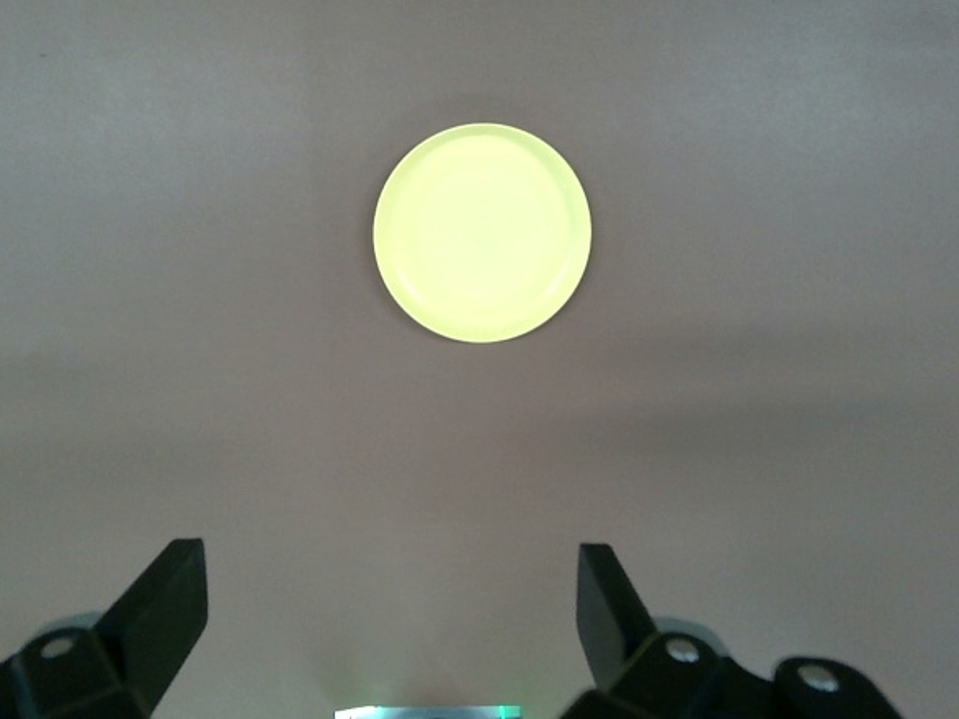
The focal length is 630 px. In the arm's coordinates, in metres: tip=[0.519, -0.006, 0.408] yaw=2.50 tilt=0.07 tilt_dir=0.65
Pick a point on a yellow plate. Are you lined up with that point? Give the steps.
Yellow plate: pixel (481, 216)
Where the gripper would land: (432, 314)
Error right in the picture ≈ 0.042 m
Error up in the picture ≈ 0.084 m
Picture right, in the arm's axes = (cos(yaw), sin(yaw)) = (cos(2.50), sin(2.50)) = (-0.801, 0.598)
Picture up, in the arm's axes = (-sin(yaw), cos(yaw)) = (-0.598, -0.801)
Move = error right * picture right + error up * picture up = 0.042 * (-0.801, 0.598) + 0.084 * (-0.598, -0.801) = (-0.084, -0.042) m
Target = tip + move = (0.519, -0.006) + (-0.084, -0.042) = (0.435, -0.048) m
Length of the move = sqrt((-0.084)^2 + (-0.042)^2) = 0.094 m
Lined up (within 0.02 m)? 0.094 >= 0.02, so no
